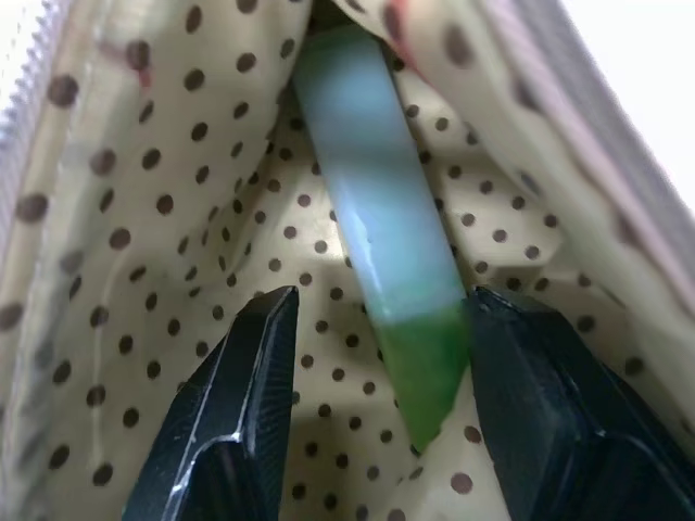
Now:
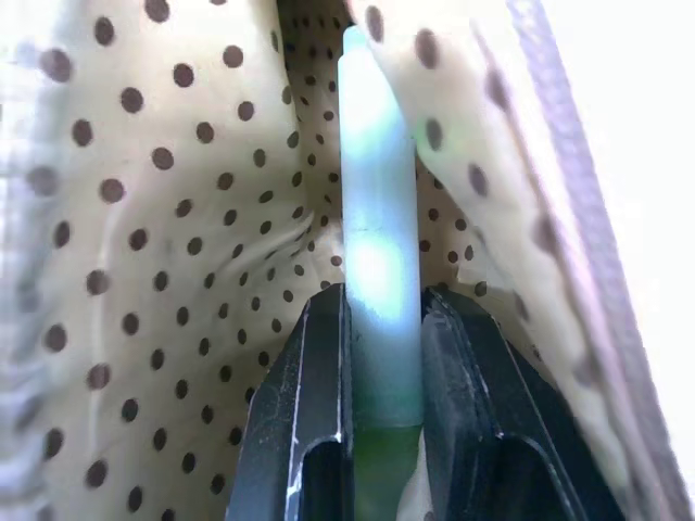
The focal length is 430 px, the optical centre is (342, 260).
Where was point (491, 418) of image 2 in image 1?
on the gripper
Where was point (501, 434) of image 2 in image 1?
on the gripper
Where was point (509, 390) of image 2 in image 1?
on the gripper
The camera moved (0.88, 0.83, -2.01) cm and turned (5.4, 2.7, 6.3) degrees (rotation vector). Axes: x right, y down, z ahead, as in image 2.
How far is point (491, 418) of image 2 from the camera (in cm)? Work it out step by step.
Match in image 1: it moves with the camera, so can't triangulate
Depth by eye ≈ 5.9 cm
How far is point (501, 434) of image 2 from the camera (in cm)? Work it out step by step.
Match in image 1: it moves with the camera, so can't triangulate
Depth by eye ≈ 5.7 cm
